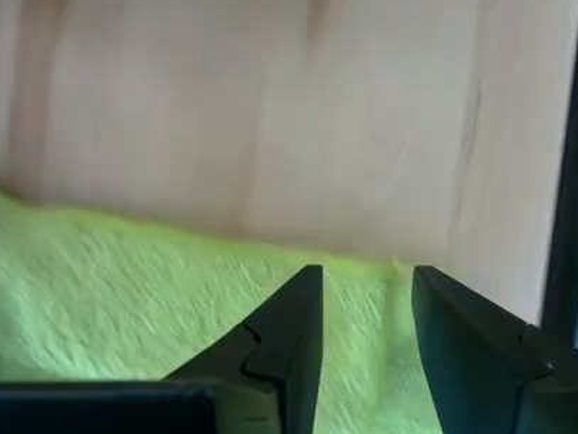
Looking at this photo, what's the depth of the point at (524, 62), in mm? 195 mm
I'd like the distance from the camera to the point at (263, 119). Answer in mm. 183 mm
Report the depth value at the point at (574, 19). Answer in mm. 196 mm
